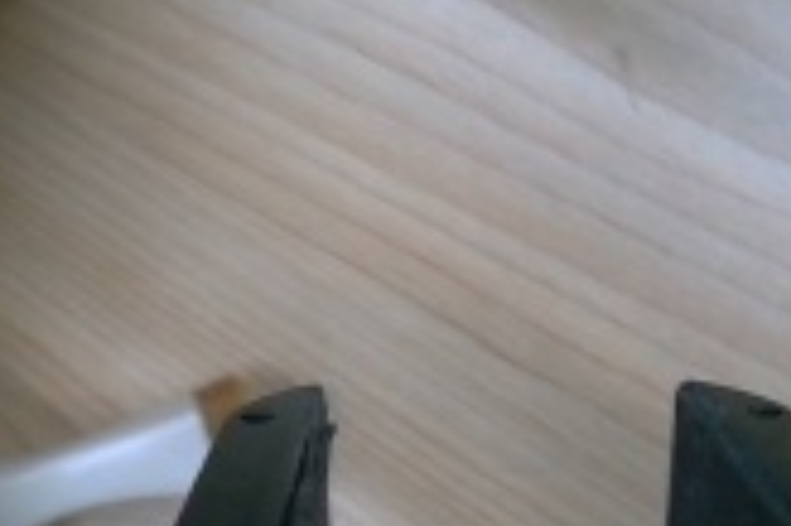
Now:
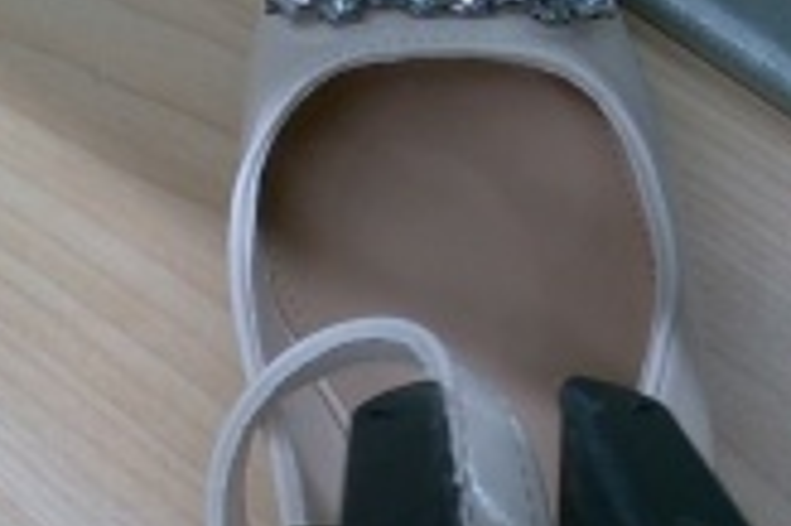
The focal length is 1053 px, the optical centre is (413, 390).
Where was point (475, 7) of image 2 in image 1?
out of view
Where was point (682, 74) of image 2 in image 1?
out of view
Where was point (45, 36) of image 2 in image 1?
out of view
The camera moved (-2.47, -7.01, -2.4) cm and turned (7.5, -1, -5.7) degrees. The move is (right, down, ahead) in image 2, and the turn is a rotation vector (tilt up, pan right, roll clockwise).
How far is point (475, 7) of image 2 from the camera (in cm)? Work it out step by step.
Match in image 1: out of view, so can't triangulate
Depth by eye ~ 14.4 cm
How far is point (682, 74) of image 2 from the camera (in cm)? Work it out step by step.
Match in image 1: out of view, so can't triangulate
Depth by eye ~ 20.3 cm
